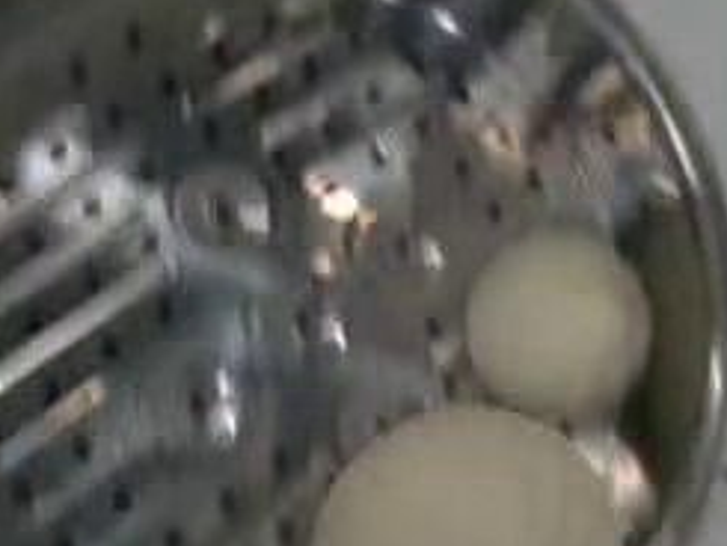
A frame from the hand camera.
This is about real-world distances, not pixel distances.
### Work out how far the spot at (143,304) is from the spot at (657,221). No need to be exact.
Estimated: 0.20m.

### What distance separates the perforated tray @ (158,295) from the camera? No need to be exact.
It's 0.37m away.

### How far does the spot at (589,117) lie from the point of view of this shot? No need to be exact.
The camera is 0.39m from the spot at (589,117).

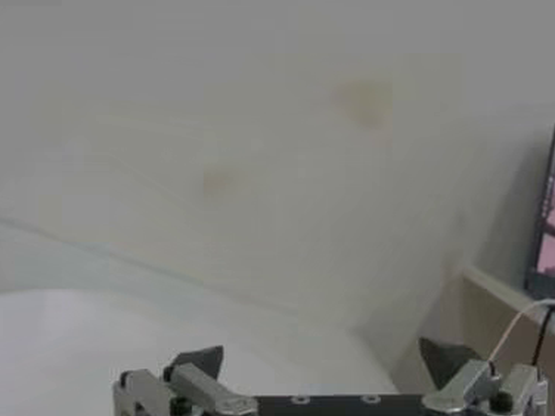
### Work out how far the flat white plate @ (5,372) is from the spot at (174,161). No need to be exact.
Estimated: 0.38m.

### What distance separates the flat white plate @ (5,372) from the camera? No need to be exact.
It's 0.34m away.

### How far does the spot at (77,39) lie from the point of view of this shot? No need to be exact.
The camera is 0.64m from the spot at (77,39).

